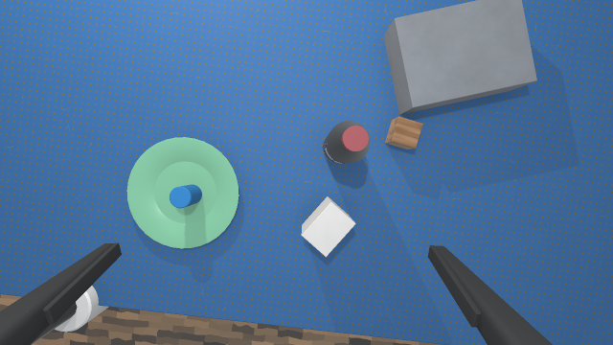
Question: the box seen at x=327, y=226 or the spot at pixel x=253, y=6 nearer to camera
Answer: the box seen at x=327, y=226

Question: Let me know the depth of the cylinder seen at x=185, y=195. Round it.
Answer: 46 cm

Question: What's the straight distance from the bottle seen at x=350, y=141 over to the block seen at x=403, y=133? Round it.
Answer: 17 cm

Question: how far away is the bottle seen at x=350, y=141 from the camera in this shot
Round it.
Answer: 34 cm

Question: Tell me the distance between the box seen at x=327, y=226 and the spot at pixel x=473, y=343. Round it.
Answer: 36 cm

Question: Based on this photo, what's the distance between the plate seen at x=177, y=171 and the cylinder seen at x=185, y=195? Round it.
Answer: 7 cm

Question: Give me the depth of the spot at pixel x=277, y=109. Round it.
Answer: 51 cm

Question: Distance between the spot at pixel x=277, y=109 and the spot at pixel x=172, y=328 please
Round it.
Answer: 124 cm

